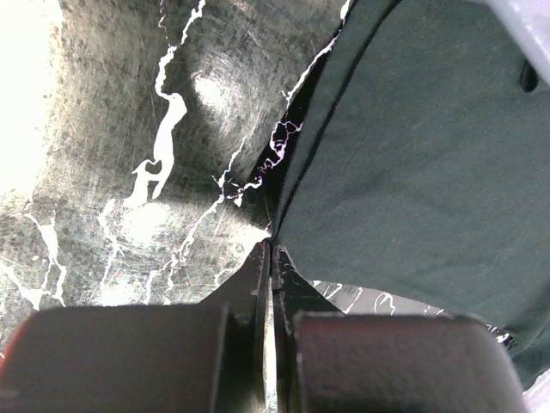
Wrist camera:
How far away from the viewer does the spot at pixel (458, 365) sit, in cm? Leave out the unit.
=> 3.0
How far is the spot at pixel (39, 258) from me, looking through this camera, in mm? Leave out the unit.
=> 142
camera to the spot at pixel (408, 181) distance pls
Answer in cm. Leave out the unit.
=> 19.2
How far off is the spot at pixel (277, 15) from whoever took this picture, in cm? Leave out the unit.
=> 12.8
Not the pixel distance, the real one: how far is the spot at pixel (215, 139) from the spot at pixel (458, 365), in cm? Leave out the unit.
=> 12.9
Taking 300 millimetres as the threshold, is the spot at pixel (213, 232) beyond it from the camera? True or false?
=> false
